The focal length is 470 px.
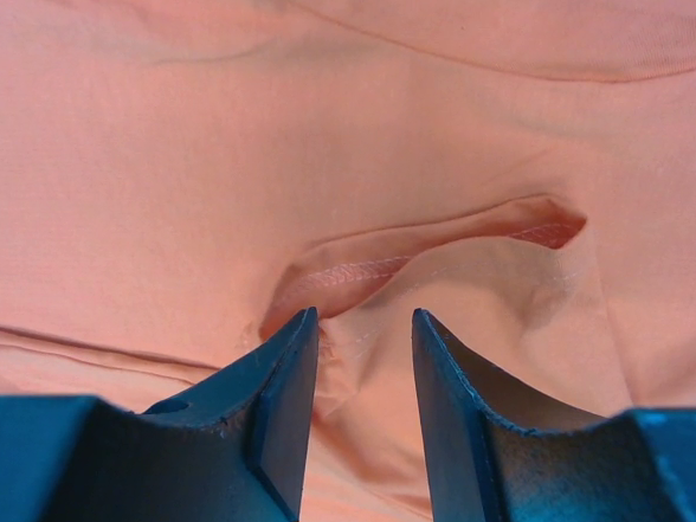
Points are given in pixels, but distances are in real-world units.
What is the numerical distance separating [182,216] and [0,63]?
0.239ft

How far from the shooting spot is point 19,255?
196mm

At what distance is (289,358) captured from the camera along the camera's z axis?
0.10 m

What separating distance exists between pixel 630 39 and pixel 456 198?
0.07m

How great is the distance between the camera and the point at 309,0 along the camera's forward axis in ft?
0.43

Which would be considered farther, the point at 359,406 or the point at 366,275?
the point at 359,406

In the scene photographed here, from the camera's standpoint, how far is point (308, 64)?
141 millimetres

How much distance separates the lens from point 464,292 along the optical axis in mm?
174

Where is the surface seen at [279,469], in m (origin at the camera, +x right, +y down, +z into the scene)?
(-0.013, 0.039, 0.086)

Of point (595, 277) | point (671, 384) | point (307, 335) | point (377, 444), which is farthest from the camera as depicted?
point (377, 444)

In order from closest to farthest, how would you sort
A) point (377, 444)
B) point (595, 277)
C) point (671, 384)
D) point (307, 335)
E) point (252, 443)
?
point (252, 443), point (307, 335), point (595, 277), point (671, 384), point (377, 444)

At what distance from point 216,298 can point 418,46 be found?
0.12 metres

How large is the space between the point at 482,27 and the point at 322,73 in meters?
0.05

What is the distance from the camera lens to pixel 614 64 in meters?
0.13

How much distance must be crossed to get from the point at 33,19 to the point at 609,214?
7.59 inches

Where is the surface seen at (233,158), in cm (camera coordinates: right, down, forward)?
(-3.9, -3.5, 16.0)

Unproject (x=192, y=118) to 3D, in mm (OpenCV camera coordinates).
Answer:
(-51, -47, 155)

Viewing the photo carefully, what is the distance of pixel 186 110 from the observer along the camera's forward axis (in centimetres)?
15.4

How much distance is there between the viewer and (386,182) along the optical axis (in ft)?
0.52

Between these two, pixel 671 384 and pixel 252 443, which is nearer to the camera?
pixel 252 443

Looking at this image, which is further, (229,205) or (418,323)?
(229,205)

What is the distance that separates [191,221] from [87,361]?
10.3cm

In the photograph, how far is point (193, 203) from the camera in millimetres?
172
